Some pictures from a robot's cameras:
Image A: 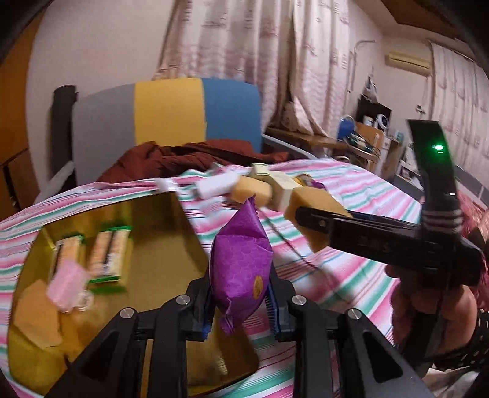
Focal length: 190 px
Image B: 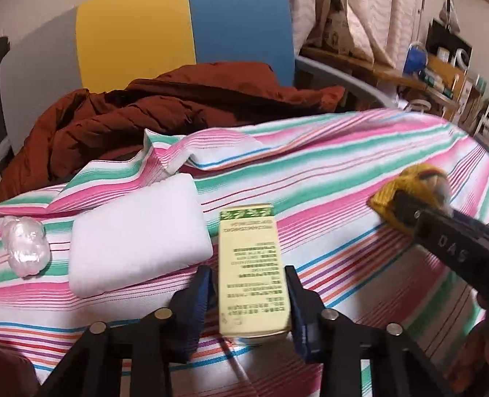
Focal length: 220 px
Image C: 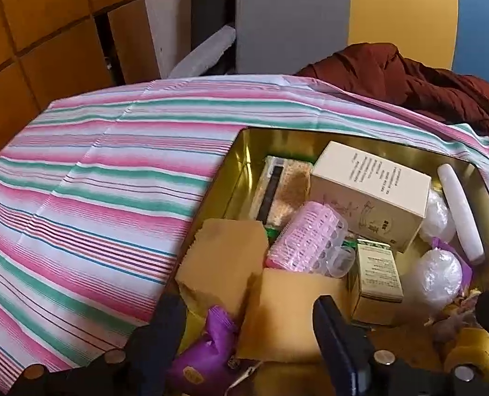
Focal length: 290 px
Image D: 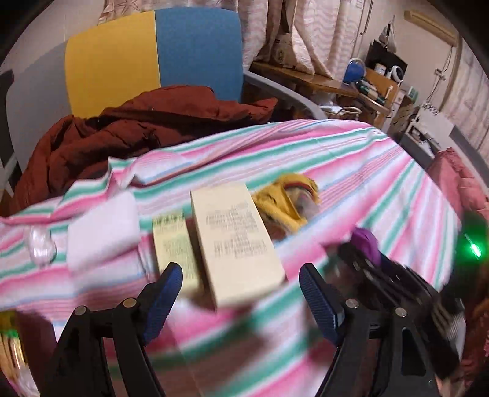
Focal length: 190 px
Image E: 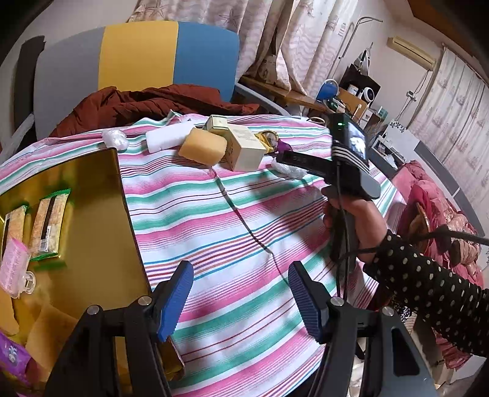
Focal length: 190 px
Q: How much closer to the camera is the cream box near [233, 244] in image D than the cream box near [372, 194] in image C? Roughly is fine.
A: 7 cm
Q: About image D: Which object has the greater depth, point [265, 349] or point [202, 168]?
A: point [202, 168]
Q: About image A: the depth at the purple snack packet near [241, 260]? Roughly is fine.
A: 8 cm
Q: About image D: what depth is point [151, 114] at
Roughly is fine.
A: 30 cm
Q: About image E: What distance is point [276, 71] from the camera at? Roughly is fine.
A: 95 cm
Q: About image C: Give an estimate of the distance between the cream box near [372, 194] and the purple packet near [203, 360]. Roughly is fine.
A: 16 cm
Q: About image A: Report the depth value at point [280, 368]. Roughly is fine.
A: 13 cm
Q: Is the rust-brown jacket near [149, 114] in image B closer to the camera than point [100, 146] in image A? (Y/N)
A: Y
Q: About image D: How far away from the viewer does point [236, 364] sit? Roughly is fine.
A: 12 cm
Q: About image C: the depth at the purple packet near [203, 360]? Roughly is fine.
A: 15 cm
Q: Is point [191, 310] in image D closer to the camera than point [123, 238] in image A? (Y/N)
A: Y
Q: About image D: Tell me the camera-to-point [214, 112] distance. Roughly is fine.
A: 36 cm
